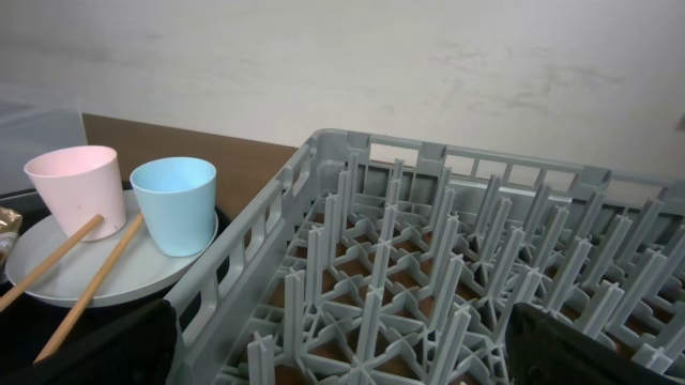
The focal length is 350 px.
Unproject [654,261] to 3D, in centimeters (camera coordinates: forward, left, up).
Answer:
(27.6, -25.3, -5.6)

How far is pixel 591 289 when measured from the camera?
354 millimetres

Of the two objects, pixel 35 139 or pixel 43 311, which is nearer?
pixel 43 311

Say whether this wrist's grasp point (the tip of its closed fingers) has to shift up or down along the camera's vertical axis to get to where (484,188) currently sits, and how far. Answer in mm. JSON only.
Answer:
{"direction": "up", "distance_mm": 38}

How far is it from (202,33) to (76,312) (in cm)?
51.4

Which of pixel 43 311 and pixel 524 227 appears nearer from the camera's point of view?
pixel 43 311

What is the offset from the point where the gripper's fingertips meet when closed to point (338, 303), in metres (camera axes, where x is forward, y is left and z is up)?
(0.210, 0.000, -0.063)

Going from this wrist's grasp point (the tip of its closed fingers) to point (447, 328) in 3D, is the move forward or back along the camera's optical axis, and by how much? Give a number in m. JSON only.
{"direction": "forward", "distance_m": 0.124}

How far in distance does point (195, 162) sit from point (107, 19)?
1.596 feet

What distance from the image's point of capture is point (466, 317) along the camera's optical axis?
21.1 cm

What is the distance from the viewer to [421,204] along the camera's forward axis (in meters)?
0.446

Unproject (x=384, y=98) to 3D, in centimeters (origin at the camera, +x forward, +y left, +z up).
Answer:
(59.7, -7.8, 15.9)

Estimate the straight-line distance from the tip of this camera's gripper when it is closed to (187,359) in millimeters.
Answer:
156

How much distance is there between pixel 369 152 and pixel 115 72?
57.5cm

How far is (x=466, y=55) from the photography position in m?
0.542

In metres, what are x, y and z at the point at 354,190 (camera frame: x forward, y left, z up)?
(0.447, -0.020, 0.000)

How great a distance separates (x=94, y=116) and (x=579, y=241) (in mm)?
875

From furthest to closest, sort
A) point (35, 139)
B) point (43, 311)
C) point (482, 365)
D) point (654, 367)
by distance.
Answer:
1. point (35, 139)
2. point (43, 311)
3. point (482, 365)
4. point (654, 367)

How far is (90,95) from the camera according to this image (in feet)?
2.361

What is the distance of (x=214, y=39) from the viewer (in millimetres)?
614

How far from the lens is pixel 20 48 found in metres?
0.704

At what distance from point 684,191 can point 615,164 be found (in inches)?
8.72

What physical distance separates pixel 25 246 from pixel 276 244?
0.824 feet

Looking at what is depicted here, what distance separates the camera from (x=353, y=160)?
0.440m

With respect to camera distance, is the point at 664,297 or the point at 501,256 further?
the point at 664,297

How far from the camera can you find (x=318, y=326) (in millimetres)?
285

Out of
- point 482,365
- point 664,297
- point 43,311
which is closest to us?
point 482,365
